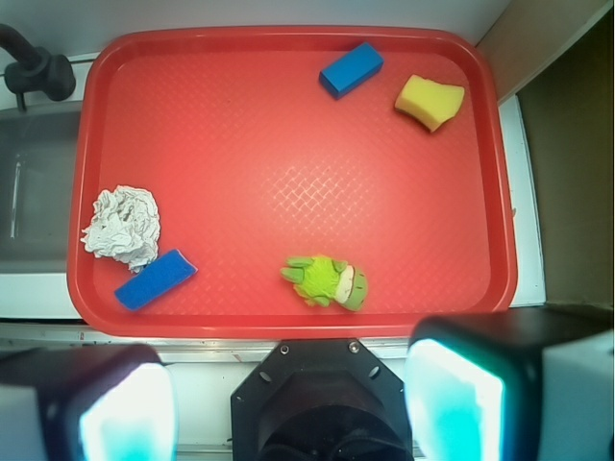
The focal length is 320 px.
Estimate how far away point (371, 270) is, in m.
0.303
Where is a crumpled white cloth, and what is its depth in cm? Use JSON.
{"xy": [122, 225], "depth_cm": 28.2}
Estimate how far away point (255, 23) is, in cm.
31.8
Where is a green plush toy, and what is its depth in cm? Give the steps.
Location: (327, 280)
Opposite edges: (283, 276), (367, 287)
Size in pixels = sqrt((367 - 283)^2 + (287 - 276)^2) = 85 px
Actual size ≈ 7.7 cm
Distance from the camera = focal length * actual size / size in pixels = 320 * 7.7 / 85 = 29.0 cm
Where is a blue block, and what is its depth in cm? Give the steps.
Location: (353, 69)
Opposite edges: (342, 57), (361, 84)
Size in pixels = sqrt((361 - 342)^2 + (84 - 57)^2) = 33 px
Actual size ≈ 3.3 cm
Distance from the camera = focal length * actual size / size in pixels = 320 * 3.3 / 33 = 32.0 cm
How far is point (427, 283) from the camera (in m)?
0.305
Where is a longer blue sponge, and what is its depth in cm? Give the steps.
Location: (156, 280)
Opposite edges: (121, 303), (186, 259)
Size in pixels = sqrt((186 - 121)^2 + (303 - 259)^2) = 78 px
Actual size ≈ 7.3 cm
Distance from the camera = focal length * actual size / size in pixels = 320 * 7.3 / 78 = 29.9 cm
